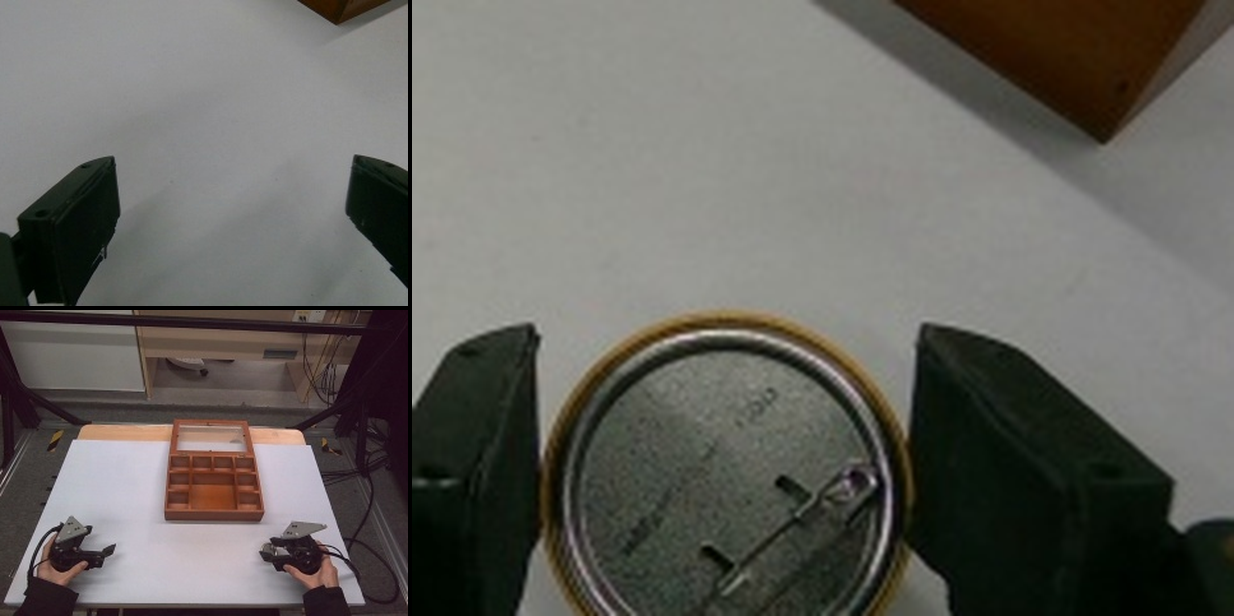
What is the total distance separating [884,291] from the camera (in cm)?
15.0

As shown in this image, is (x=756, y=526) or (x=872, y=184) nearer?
(x=756, y=526)

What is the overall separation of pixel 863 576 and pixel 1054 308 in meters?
0.075

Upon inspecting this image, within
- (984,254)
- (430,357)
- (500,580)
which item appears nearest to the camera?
(500,580)

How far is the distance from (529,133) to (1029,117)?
0.292 feet

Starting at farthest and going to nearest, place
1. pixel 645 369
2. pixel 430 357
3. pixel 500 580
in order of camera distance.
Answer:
pixel 430 357
pixel 645 369
pixel 500 580

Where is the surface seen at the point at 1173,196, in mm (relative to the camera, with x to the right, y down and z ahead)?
(57, -18, 165)

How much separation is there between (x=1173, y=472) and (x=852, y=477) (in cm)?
6.9

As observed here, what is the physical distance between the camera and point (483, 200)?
0.490ft

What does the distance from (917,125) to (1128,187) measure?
3.6 centimetres

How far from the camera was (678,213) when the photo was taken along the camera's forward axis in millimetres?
153

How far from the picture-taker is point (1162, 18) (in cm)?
14.4

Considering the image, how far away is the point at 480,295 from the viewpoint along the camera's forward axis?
141 millimetres

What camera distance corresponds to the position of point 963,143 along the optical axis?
16.5 cm

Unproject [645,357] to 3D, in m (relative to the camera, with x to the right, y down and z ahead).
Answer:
(-0.019, 0.005, 0.093)

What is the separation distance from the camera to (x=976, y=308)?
0.495ft

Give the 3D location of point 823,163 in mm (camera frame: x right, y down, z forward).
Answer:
(-1, -25, 160)

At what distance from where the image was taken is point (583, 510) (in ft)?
0.290

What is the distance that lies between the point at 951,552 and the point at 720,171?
87mm

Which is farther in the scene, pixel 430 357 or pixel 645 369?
pixel 430 357

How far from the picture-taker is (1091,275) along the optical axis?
0.156 meters

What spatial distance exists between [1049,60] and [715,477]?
0.343ft

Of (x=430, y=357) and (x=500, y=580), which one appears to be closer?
(x=500, y=580)
